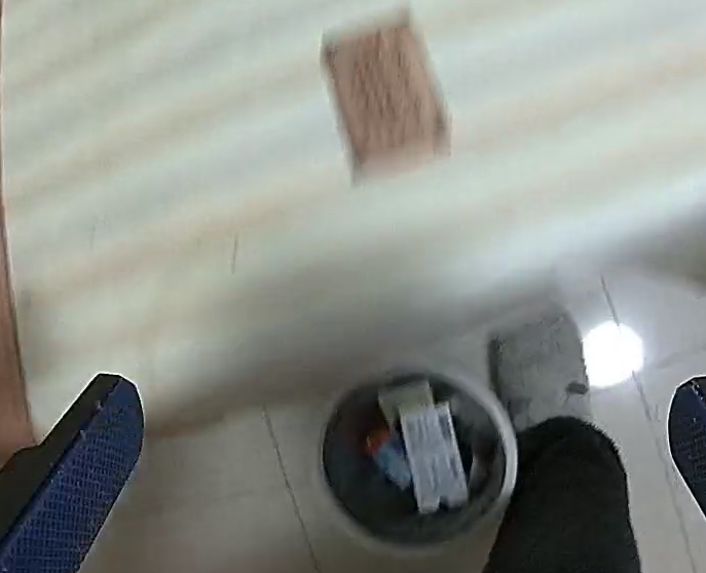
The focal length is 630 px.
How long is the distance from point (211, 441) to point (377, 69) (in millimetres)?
932

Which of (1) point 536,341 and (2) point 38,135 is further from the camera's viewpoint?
(1) point 536,341

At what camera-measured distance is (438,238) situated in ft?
0.940

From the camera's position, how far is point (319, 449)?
31.27 inches

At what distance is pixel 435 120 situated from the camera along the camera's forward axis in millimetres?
291

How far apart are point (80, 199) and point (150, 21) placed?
11.6cm

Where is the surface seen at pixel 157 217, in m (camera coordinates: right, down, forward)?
(-0.106, -0.035, 0.330)

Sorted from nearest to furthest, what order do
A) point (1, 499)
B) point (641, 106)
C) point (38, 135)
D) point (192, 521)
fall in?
point (1, 499) → point (641, 106) → point (38, 135) → point (192, 521)

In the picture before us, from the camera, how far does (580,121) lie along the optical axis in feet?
0.889

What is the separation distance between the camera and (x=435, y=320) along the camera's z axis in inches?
11.79

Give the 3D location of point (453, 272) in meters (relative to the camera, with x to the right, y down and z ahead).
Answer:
(0.046, -0.006, 0.284)

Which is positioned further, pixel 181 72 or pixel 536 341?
pixel 536 341

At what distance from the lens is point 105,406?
10.2 cm

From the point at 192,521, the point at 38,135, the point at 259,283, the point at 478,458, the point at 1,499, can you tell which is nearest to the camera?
the point at 1,499

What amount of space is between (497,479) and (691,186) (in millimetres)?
572

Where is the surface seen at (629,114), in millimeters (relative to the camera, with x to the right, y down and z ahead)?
(128, -78, 265)

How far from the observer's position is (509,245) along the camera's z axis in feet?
0.911

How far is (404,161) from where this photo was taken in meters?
0.294

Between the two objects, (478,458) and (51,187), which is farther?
(478,458)

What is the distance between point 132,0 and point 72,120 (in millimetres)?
85

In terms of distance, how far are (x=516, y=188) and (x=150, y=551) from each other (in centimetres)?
112.0

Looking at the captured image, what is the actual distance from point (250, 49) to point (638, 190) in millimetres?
215

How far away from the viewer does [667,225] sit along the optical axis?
0.267 metres
